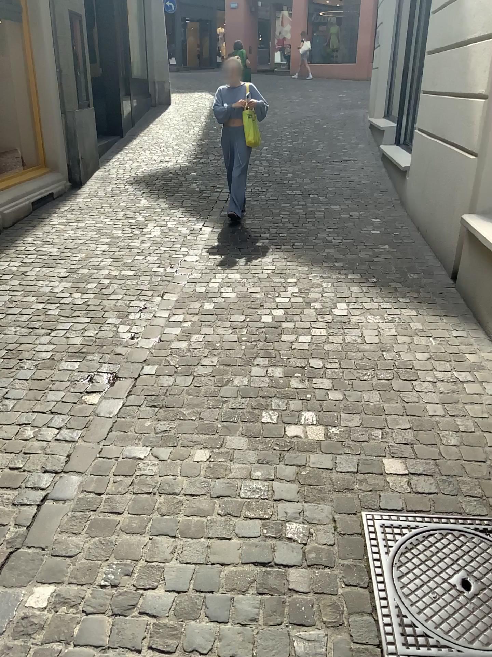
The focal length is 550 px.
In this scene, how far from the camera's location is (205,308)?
3.82 m

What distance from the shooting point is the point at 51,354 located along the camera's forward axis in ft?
10.5

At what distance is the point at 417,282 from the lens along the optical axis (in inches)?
166

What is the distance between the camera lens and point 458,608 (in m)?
1.69

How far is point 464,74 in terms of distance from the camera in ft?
13.8

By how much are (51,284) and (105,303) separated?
0.61 m

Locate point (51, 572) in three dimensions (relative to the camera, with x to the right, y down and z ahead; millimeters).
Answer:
(-643, 832, 1811)

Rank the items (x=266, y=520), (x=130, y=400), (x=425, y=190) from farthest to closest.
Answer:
1. (x=425, y=190)
2. (x=130, y=400)
3. (x=266, y=520)

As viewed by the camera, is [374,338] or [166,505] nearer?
[166,505]

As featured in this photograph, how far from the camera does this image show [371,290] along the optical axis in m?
4.07

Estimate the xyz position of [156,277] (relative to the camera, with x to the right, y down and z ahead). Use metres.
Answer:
(-0.71, -0.35, 4.39)

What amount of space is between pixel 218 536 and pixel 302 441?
66 centimetres

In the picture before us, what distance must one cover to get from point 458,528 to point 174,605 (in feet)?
3.38

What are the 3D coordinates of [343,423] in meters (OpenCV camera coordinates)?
(0.46, 0.48, 2.56)

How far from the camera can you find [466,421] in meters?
2.54

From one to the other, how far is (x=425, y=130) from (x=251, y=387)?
11.1 feet

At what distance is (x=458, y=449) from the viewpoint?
2.35 metres

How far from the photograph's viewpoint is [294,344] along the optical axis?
3.31 metres

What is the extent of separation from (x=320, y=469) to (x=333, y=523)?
299 mm

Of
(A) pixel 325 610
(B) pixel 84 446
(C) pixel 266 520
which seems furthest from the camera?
(B) pixel 84 446

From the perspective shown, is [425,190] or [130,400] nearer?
[130,400]

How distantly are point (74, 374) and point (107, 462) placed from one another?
81 cm
